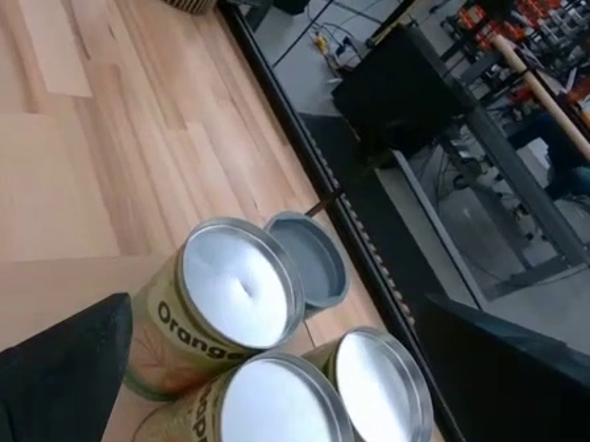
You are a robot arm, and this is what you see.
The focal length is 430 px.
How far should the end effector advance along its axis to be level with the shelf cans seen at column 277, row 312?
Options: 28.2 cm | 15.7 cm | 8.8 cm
8.8 cm

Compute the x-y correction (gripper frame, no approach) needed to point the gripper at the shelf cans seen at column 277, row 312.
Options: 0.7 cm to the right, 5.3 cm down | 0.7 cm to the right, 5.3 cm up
0.7 cm to the right, 5.3 cm down

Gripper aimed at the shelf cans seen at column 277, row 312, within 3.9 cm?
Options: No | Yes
No

